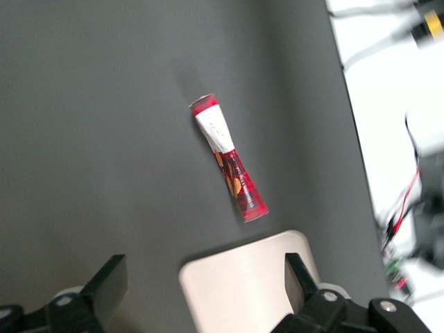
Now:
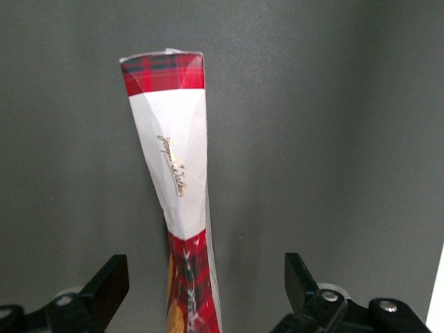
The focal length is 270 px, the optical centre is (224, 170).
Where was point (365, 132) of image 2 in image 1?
[292, 94]
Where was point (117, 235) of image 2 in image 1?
[198, 182]
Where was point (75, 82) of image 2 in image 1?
[159, 122]
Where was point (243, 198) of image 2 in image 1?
[248, 145]
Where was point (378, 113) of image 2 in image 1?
[294, 83]
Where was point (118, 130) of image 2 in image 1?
[183, 135]
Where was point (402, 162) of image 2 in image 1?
[315, 101]
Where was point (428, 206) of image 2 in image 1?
[338, 117]
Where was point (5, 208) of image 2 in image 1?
[148, 186]
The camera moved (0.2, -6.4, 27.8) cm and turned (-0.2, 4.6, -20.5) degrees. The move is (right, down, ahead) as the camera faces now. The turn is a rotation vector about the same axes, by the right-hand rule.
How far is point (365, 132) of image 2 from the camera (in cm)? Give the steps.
Same point in image 1: (292, 94)
Lens distortion: small
Without the rotation = (292, 94) rotated by (0.2, -4.6, 20.5) degrees = (292, 119)
Disparity in x = 292 − 365 = -73 px
Pixels from centre = 292 − 224 = 68 px
Depth = (focal length × move right − pixels from centre × move ahead) / disparity = (270 × 0.2 − 68 × 27.8) / (-73) = (54 − 1890.4) / (-73) = -1836.4 / (-73) = 25.2 cm
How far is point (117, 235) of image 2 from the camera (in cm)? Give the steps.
Same point in image 1: (198, 182)
Lens distortion: small
Without the rotation = (198, 182) rotated by (0.2, -4.6, 20.5) degrees = (174, 167)
Disparity in y = 167 − 235 = -68 px
Pixels from centre = 167 − 170 = -3 px
Depth = (focal length × move down − pixels from centre × move ahead) / disparity = (270 × (-6.4) − (-3) × 27.8) / (-68) = (-1728 − (-83.4)) / (-68) = -1644.6 / (-68) = 24.2 cm
